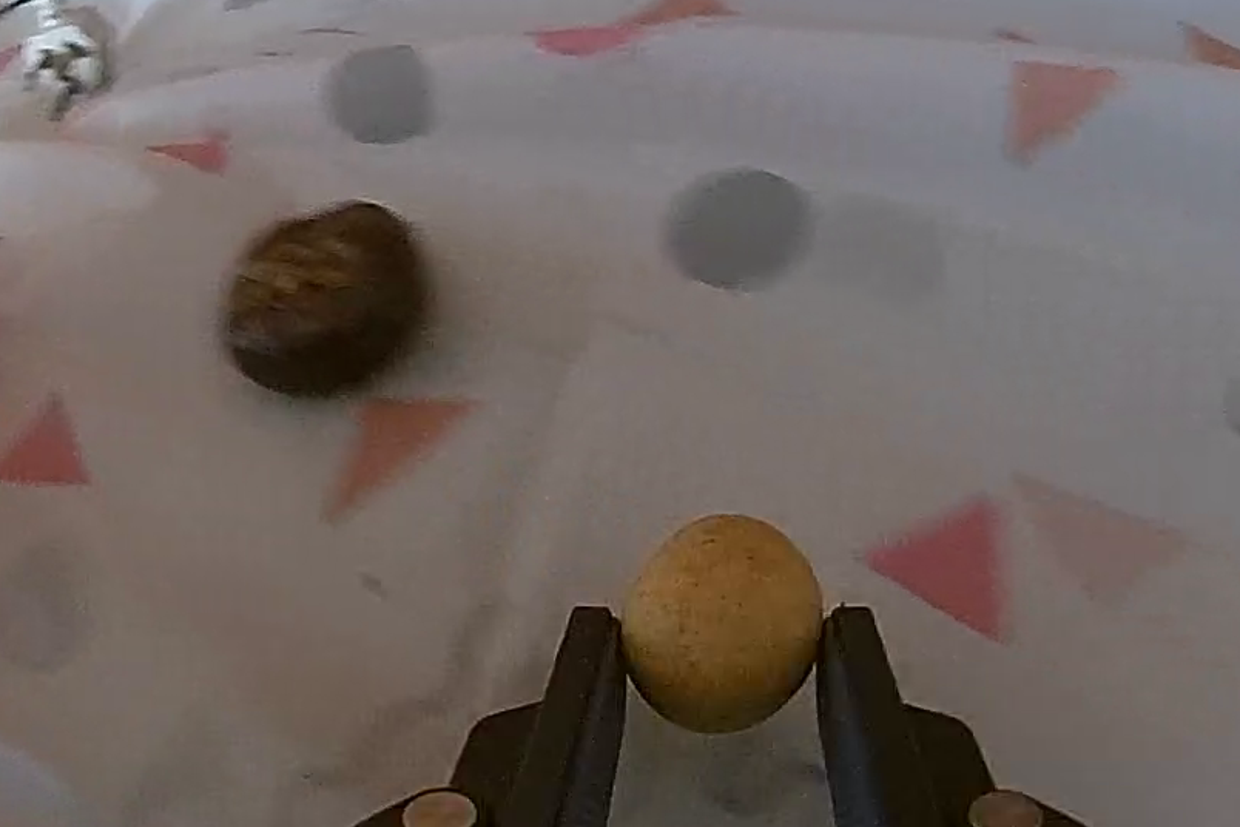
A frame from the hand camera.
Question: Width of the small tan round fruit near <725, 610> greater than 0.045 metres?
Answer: no

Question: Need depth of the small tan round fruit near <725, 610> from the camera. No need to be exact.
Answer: ~0.11 metres

